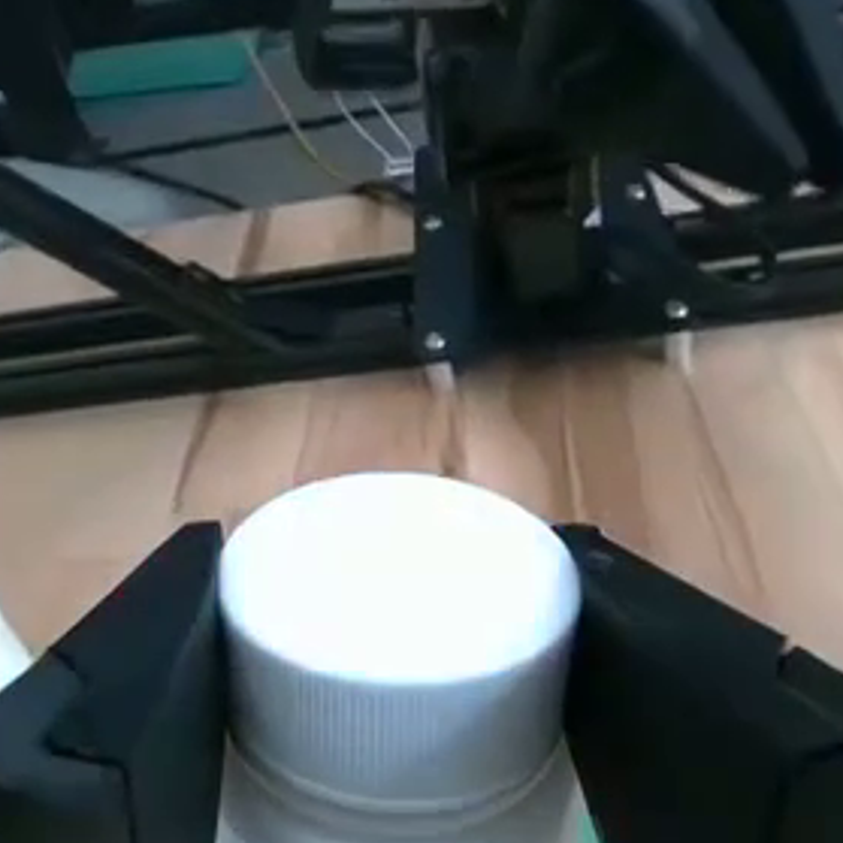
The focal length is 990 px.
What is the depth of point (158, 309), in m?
0.467
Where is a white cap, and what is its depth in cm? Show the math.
Pixel: (397, 578)
Endpoints: (231, 643), (569, 643)
Apparent size = 569 − 231 = 338 px
True size ≈ 3.0 cm
Depth = focal length × true size ÷ apparent size = 990 × 3.0 ÷ 338 = 8.8 cm
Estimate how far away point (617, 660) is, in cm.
8.3
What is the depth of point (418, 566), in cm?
9.4
